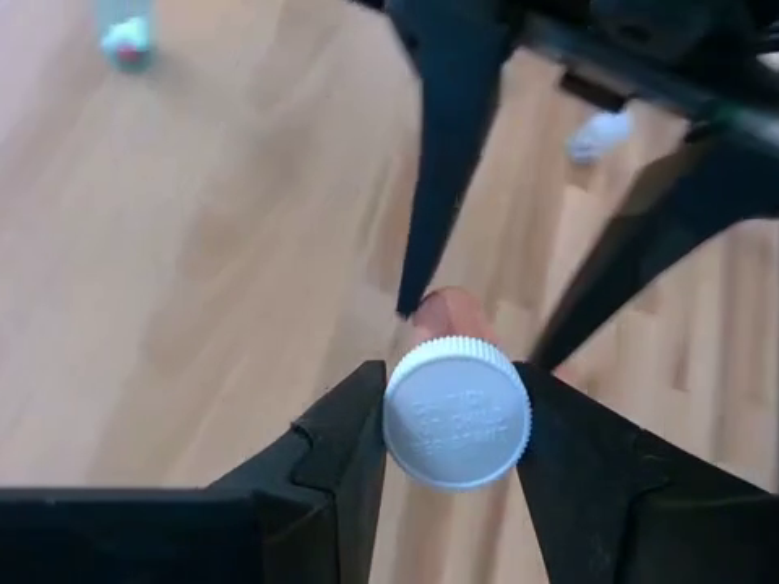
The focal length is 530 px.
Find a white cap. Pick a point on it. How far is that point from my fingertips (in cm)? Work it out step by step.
Where the fingertips would meet: at (457, 388), depth ≈ 11.0 cm
White cap: at (458, 411), depth ≈ 8.8 cm
Forward = object depth − fingertip depth = 8.8 − 11.0 = -2.2 cm
Right of the fingertips ≈ -0.2 cm
Down from the fingertips ≈ 0.0 cm
Total distance = √(forward² + right² + down²) = √((-2.2)² + (-0.2)² + 0.0²) = 2.2 cm
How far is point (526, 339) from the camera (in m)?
0.47
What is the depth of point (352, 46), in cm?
29.8
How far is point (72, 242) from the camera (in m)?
0.23
